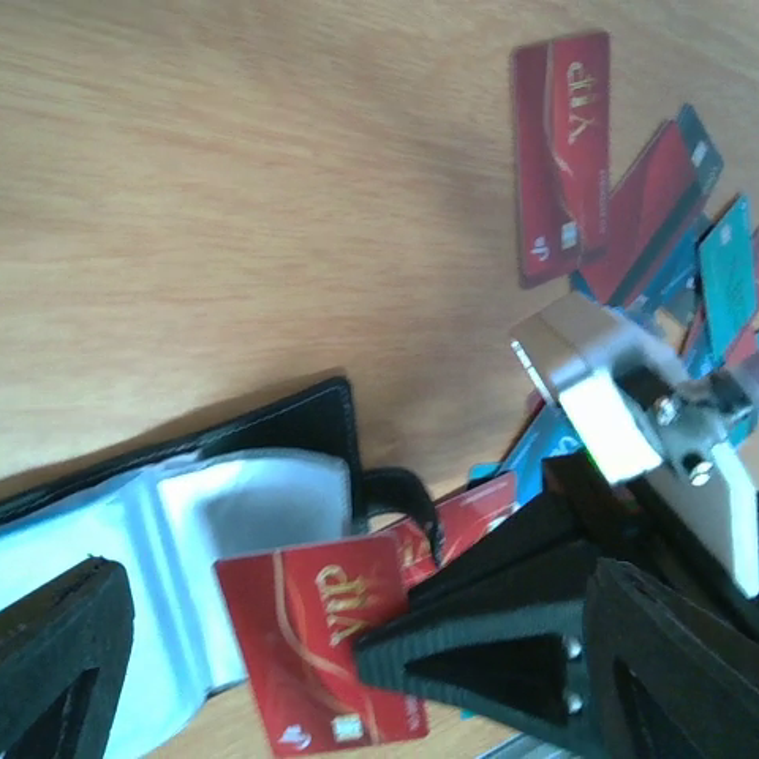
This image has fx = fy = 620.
A vertical partition drawn in the image halfway between the blue card at (726, 249) and the red VIP card at (560, 75) splits the picture in two. Which part holds the blue card at (726, 249): right or left? Right.
In the camera's view, should the gripper head right or left to get from the blue card at (726, 249) to the red VIP card at (560, 75)? Left.
Considering only the red VIP card at (560, 75) and the blue card at (726, 249), is the red VIP card at (560, 75) in the background or the foreground? The foreground.
